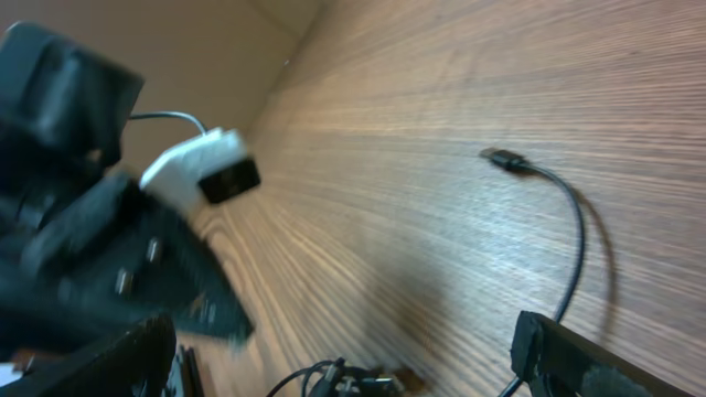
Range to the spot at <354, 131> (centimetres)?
43.4 centimetres

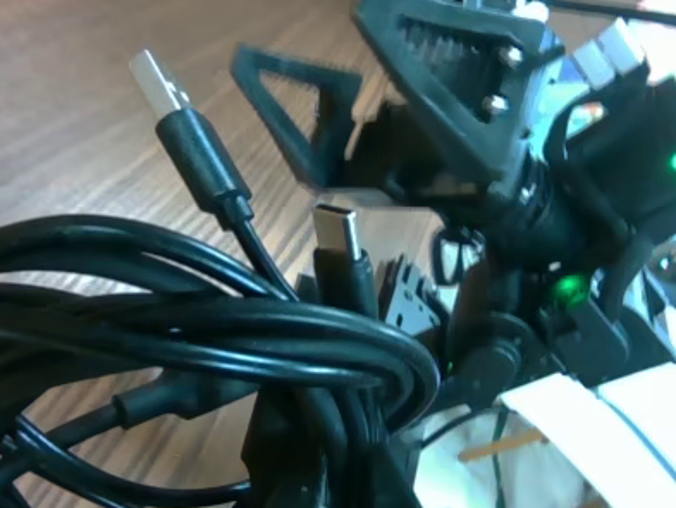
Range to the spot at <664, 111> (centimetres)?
25.0 centimetres

